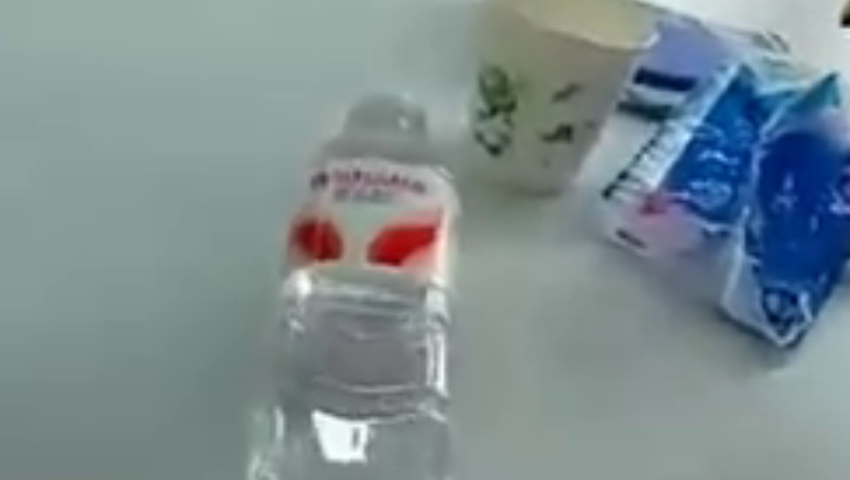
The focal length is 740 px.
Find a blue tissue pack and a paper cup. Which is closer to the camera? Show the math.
Blue tissue pack: pixel (771, 141), depth ≈ 30.8 cm
Paper cup: pixel (561, 43), depth ≈ 27.0 cm
Compare the depths: 27.0 < 30.8
Closer to the camera: paper cup
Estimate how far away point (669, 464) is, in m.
0.23
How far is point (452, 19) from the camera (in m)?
0.45
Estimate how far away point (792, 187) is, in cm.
31.3
